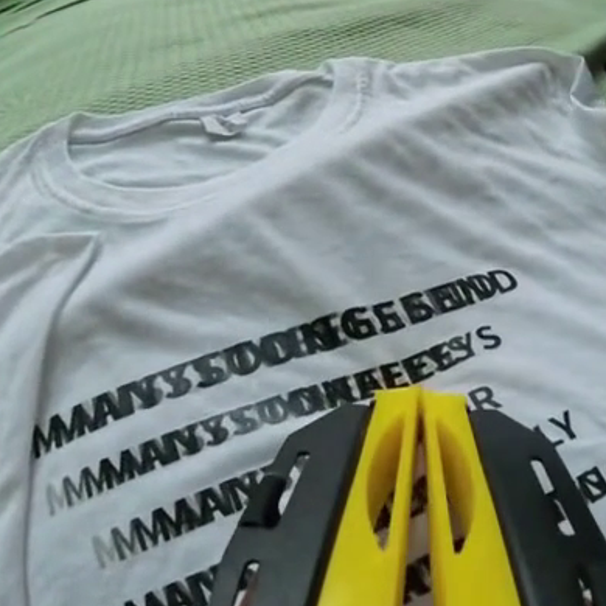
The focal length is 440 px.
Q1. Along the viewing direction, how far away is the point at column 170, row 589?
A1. About 0.140 meters.

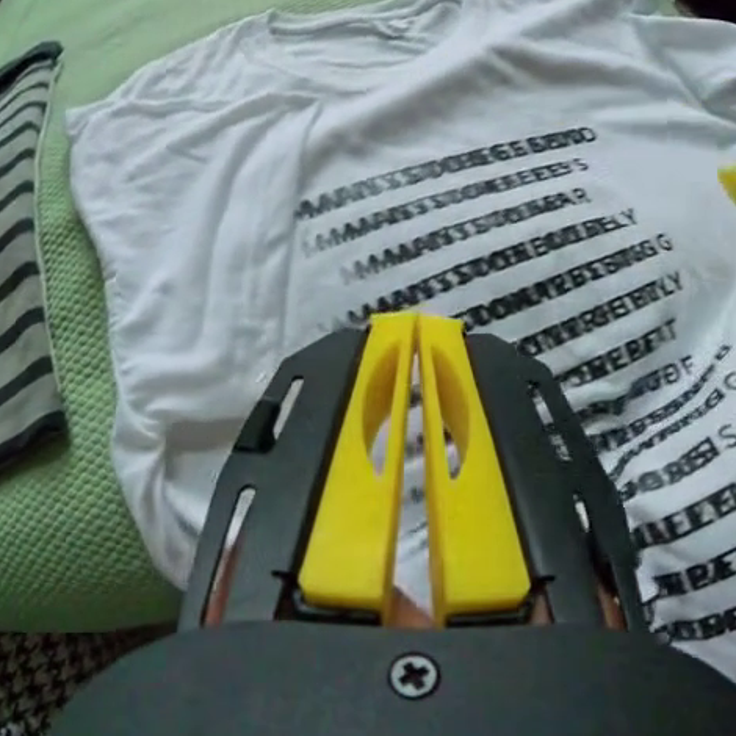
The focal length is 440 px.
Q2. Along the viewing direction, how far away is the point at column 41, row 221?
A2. About 0.295 meters.

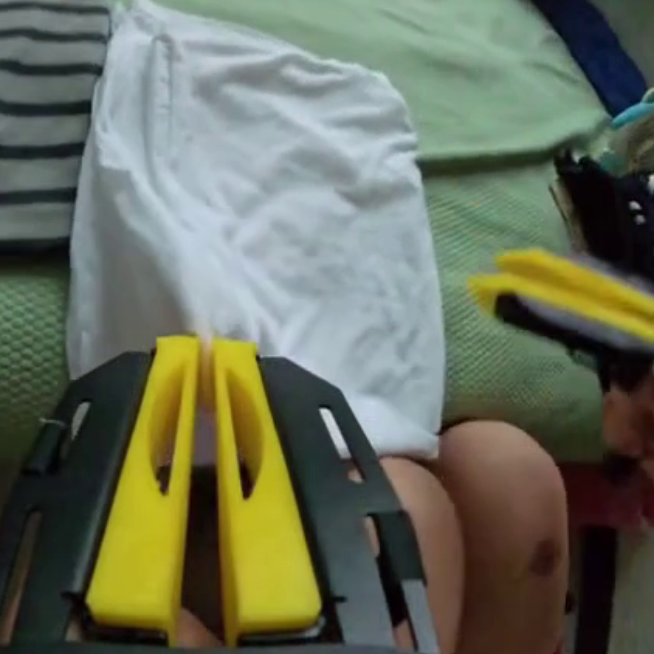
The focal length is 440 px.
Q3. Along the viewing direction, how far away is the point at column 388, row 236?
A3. About 0.423 meters.

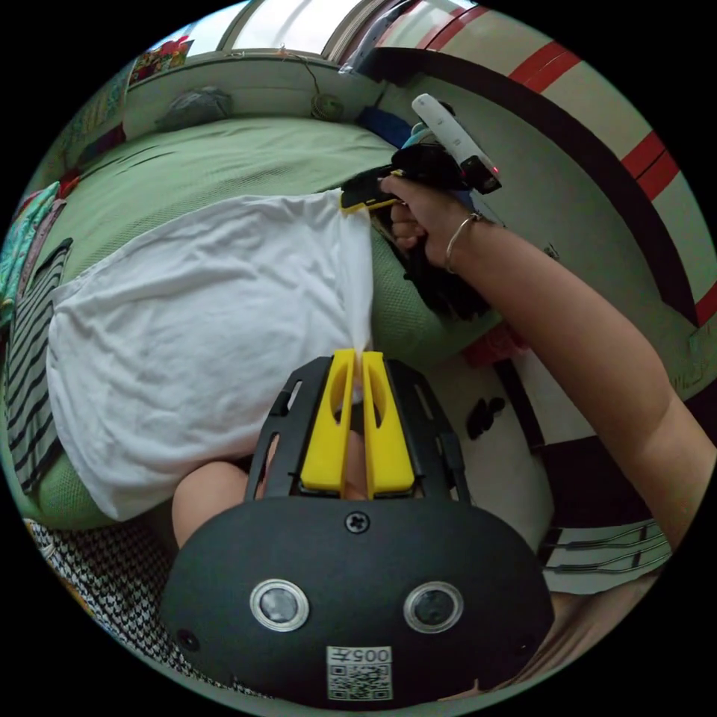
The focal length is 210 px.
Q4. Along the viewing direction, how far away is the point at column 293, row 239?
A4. About 0.321 meters.

